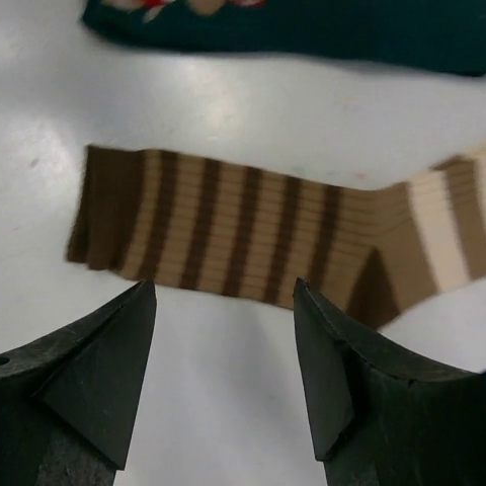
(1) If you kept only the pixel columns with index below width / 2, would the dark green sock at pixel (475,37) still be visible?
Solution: no
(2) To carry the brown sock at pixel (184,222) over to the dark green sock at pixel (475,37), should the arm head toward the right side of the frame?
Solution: yes
